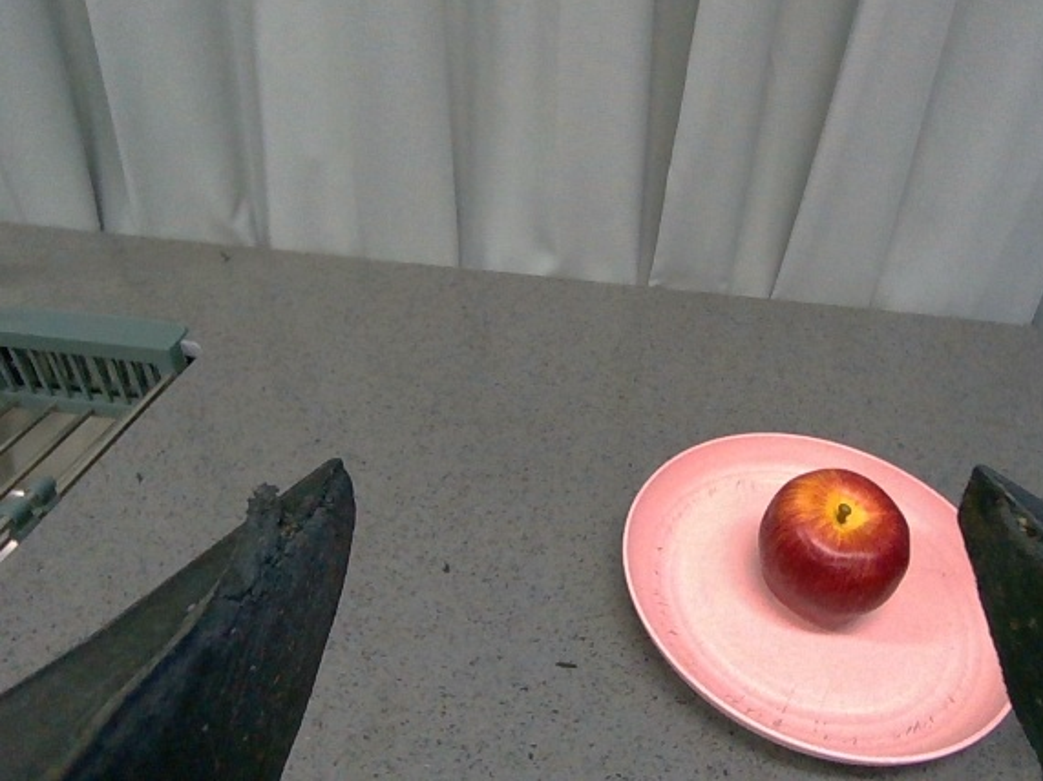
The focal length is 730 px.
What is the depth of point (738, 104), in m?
0.645
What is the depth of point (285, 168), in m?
0.734
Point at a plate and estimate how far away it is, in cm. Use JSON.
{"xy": [899, 688], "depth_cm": 38.3}
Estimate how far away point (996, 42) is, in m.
0.606
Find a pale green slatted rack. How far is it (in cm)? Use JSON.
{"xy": [79, 371], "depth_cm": 63.6}
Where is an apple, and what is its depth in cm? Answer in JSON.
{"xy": [833, 535], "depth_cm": 38.4}
